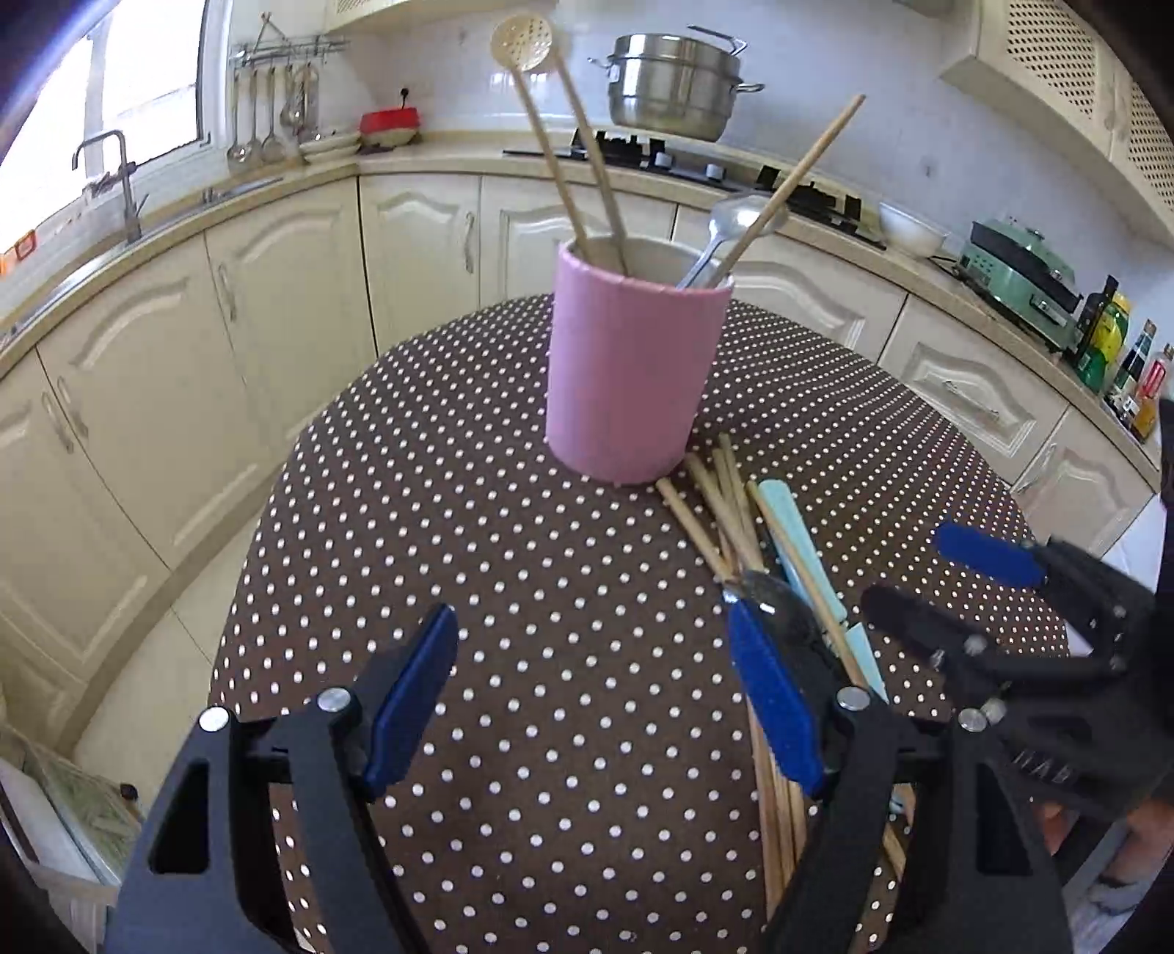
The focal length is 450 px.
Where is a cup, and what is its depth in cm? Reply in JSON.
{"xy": [633, 346], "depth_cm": 17.9}
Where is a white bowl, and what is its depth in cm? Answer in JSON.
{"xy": [902, 230], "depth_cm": 59.6}
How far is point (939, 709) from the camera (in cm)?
16.3
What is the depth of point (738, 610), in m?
0.11
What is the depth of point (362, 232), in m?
0.93
